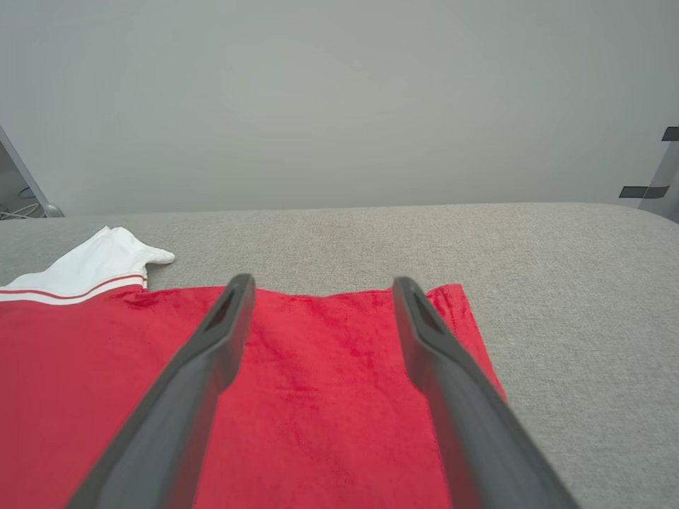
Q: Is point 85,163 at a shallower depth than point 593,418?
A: Nope.
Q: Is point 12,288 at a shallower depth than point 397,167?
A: Yep.
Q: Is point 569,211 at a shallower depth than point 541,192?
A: Yep.
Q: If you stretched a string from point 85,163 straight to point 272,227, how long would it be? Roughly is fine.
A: 546mm.
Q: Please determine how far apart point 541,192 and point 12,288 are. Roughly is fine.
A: 711mm.
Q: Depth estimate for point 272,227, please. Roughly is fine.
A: 392mm.
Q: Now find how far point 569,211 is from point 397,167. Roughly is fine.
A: 261mm.
